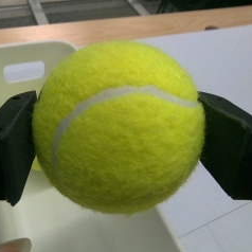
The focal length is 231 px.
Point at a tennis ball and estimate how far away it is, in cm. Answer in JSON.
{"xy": [119, 127], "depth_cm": 7.4}
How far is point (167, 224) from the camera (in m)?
0.140
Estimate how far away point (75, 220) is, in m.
0.223
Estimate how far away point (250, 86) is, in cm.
38.1
